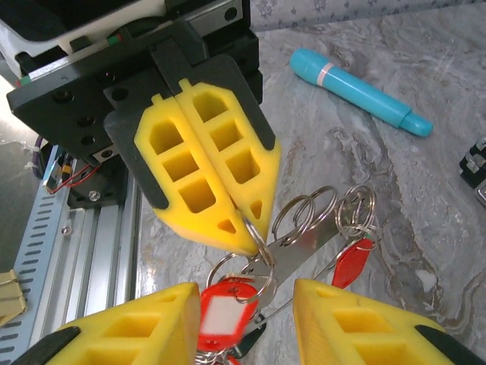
Along the hand's own axes, what displacement gets it to the red key tag at (225, 317)?
(A) 0.8 cm left, 2.6 cm down, 1.4 cm forward (B) 0.8 cm left, 2.6 cm up, 1.4 cm forward

(A) 0.8 cm left, 2.6 cm down, 1.4 cm forward

